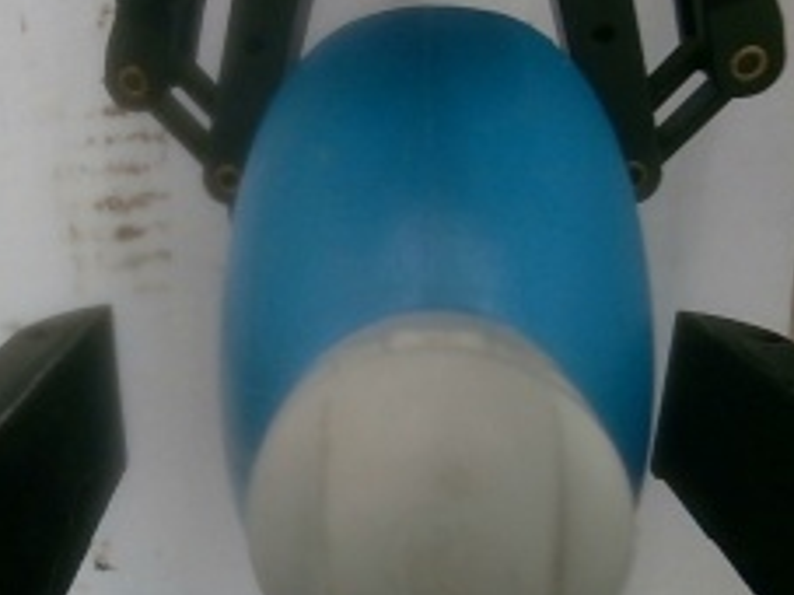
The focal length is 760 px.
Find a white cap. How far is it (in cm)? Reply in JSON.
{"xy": [442, 498], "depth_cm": 6.3}
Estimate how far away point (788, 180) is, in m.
0.260
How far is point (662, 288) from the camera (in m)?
0.271
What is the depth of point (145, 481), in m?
0.302
